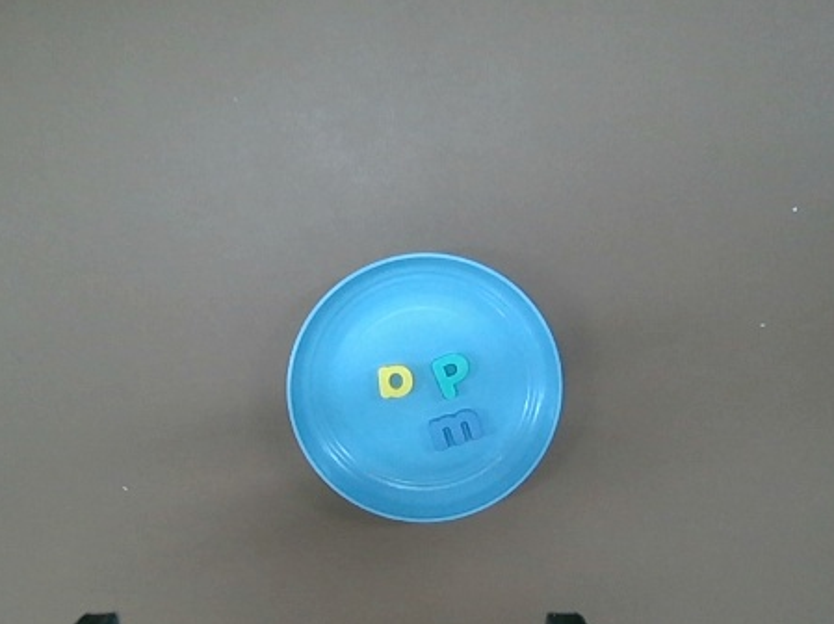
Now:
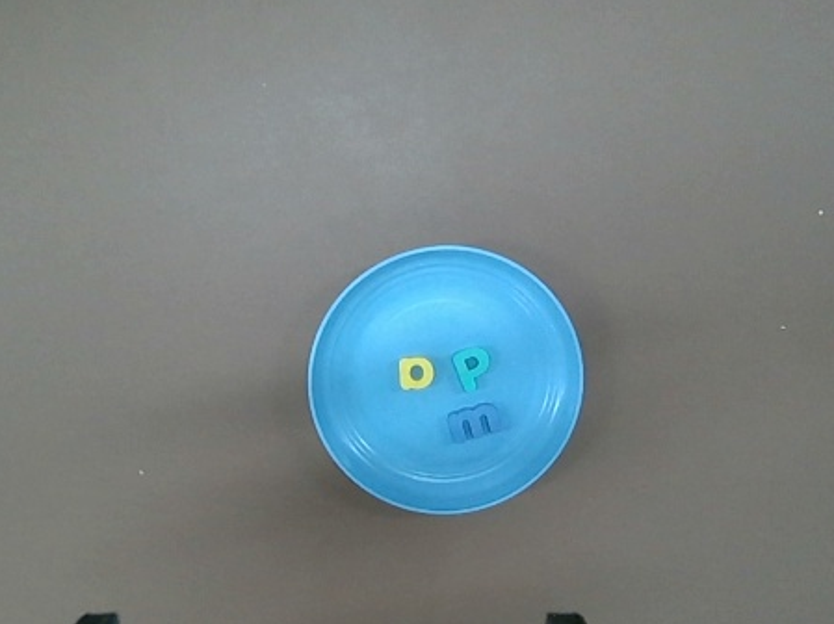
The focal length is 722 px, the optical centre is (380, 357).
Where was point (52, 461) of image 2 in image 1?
[37, 479]
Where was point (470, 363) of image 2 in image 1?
[449, 369]
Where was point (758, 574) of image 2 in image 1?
[749, 575]
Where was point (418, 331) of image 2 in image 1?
[396, 339]
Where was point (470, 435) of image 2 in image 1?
[452, 442]
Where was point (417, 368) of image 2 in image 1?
[396, 376]
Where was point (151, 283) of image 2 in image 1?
[130, 299]
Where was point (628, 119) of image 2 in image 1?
[599, 123]
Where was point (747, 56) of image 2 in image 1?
[715, 56]
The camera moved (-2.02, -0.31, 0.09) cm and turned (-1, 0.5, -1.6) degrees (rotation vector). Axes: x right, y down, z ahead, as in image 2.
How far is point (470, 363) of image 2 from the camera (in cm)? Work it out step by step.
In image 1: (449, 369)
Lens distortion: small
Corrected for the turn = (449, 369) rotated by (1, -0.5, 1.6) degrees = (442, 358)
Disparity in x = 442 − 470 = -28 px
Pixels from centre = 442 − 380 = 62 px
Depth = (focal length × move right − pixels from centre × move ahead) / disparity = (722 × (-2.02) − 62 × 0.09) / (-28) = (-1458.44 − 5.58) / (-28) = -1464.02 / (-28) = 52.3 cm
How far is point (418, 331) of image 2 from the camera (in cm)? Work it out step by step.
In image 1: (396, 339)
Lens distortion: small
Corrected for the turn = (396, 339) rotated by (1, -0.5, 1.6) degrees = (390, 327)
Disparity in x = 390 − 418 = -28 px
Pixels from centre = 390 − 380 = 10 px
Depth = (focal length × move right − pixels from centre × move ahead) / disparity = (722 × (-2.02) − 10 × 0.09) / (-28) = (-1458.44 − 0.9) / (-28) = -1459.34 / (-28) = 52.1 cm
